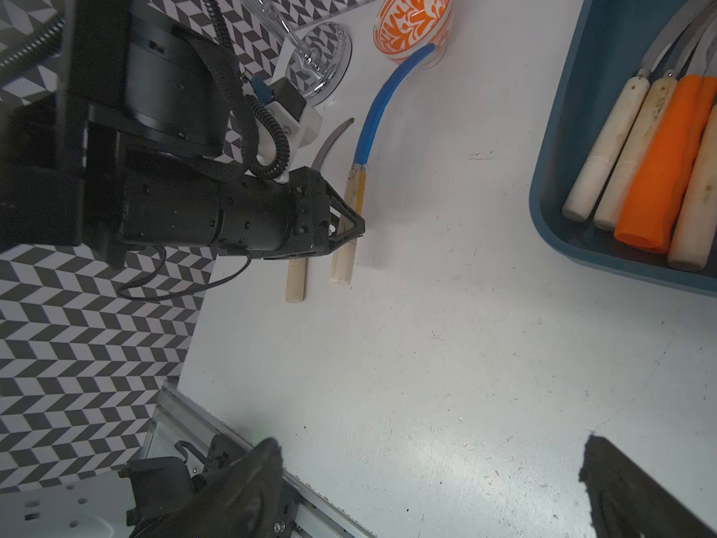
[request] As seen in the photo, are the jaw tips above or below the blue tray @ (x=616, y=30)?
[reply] Below.
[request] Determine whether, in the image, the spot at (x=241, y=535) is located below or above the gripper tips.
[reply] Below.
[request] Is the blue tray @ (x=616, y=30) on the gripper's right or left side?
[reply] Right.
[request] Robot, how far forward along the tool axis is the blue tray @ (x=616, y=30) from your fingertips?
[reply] Roughly 30.4 cm.
